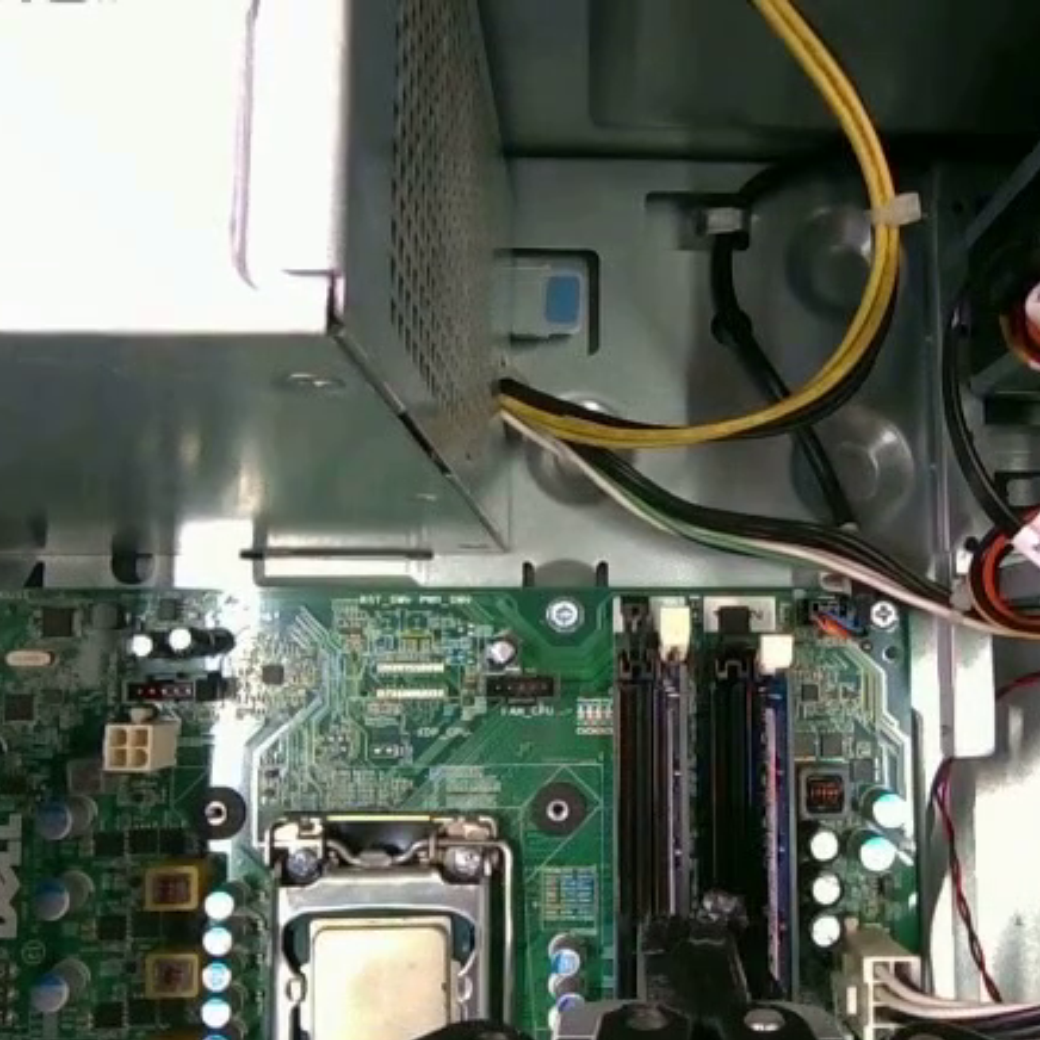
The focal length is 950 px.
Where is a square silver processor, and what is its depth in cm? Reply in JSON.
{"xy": [380, 972], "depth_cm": 20.0}
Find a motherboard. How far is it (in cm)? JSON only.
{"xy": [215, 845], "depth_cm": 20.6}
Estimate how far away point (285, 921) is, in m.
0.200
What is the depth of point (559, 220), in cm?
23.3
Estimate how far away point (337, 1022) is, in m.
0.199
